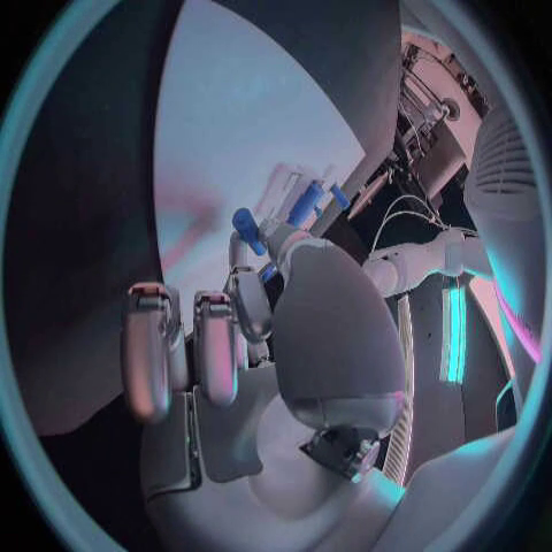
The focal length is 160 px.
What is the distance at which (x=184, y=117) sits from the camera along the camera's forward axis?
0.05 metres

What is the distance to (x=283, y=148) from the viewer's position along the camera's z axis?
11.8cm

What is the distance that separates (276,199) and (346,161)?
0.18 meters

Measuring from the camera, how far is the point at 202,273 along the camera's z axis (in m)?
0.18

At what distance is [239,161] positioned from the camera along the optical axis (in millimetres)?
99

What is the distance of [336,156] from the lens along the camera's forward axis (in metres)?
0.19

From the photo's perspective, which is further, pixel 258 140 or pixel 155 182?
pixel 258 140

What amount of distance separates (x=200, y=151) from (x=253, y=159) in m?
0.04

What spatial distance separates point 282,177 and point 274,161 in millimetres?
18

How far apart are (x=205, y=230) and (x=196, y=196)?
0.04 meters

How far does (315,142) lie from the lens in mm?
136

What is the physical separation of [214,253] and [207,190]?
0.08 meters

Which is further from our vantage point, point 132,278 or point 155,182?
point 132,278

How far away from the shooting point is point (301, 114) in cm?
9.8

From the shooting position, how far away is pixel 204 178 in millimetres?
89

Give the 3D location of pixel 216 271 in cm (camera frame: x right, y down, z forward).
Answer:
(-7.4, -0.3, 19.9)

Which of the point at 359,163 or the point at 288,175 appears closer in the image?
the point at 288,175

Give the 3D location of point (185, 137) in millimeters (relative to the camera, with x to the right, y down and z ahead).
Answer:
(-44, -57, 60)

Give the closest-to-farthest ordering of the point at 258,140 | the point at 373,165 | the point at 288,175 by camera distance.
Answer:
the point at 258,140 → the point at 288,175 → the point at 373,165

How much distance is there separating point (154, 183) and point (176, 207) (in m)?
0.02

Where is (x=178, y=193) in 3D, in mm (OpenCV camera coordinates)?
(-59, -41, 82)

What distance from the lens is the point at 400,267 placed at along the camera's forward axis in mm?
330

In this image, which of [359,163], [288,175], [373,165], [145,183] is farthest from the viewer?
[373,165]
